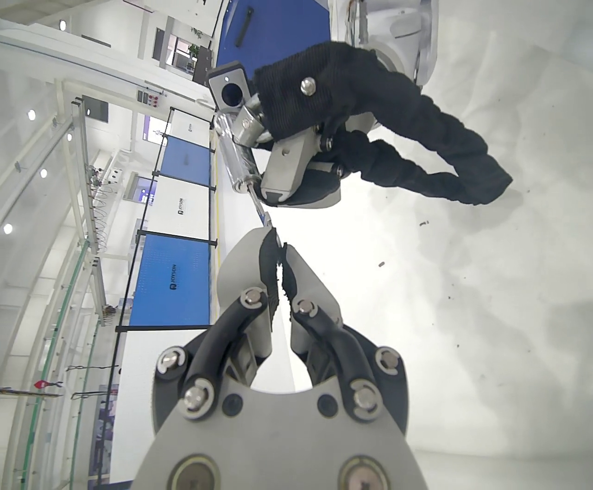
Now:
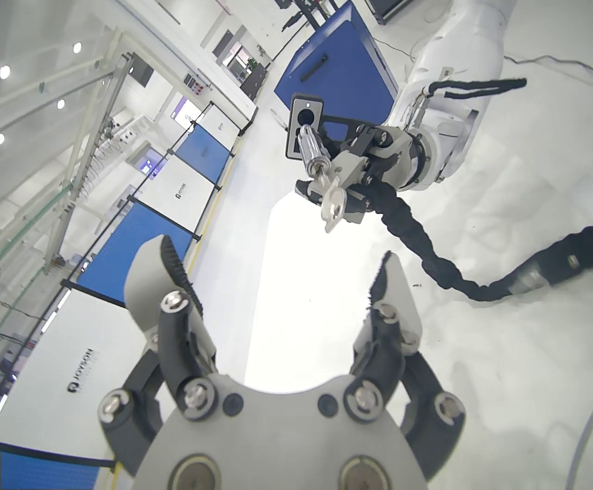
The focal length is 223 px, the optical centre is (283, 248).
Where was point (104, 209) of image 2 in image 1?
[126, 249]
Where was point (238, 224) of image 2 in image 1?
[245, 215]
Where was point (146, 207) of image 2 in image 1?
[157, 235]
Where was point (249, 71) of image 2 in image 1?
[194, 59]
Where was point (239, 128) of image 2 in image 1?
[208, 121]
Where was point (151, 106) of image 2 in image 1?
[122, 138]
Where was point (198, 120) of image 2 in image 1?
[167, 131]
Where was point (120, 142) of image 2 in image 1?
[109, 184]
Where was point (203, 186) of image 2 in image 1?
[199, 193]
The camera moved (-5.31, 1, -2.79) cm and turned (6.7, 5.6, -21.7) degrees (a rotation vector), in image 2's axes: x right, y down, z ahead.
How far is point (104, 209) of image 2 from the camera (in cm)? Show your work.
Same point in image 1: (126, 249)
Lens distortion: too large to triangulate
Depth by eye: about 499.8 cm
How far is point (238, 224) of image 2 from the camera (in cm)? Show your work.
Same point in image 1: (245, 215)
Lens distortion: small
Without the rotation = (245, 215) rotated by (-6.7, -5.6, 21.7) degrees = (234, 225)
Disparity in x = 234 - 238 = -4 px, too small to triangulate
Depth by eye: about 277.4 cm
